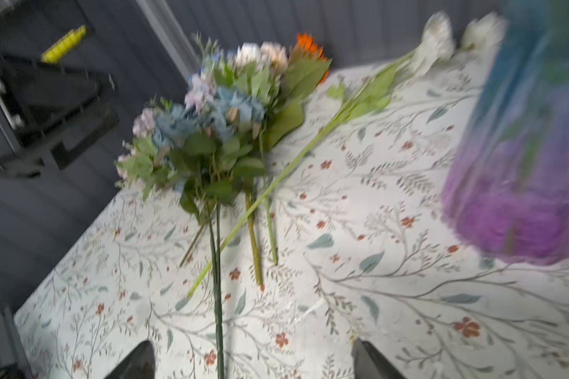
(1) Should a rope on the red flower at (468, 327) be pulled leftwards to centre it in the frame?
Solution: yes
(2) If the arm must stay on the far side of the red flower at (468, 327) from the thick stem at (252, 234), which side of the red flower at (468, 327) should it be on, right or left?
Solution: right
(3) Using a depth slice that isolates whichever of the red flower at (468, 327) and the thick stem at (252, 234) is nearer, would the slice contain the thick stem at (252, 234)?
Solution: no
(4) Suppose the image is mirrored top-to-bottom; is the red flower at (468, 327) then positioned lower in it than the thick stem at (252, 234)?
Solution: no
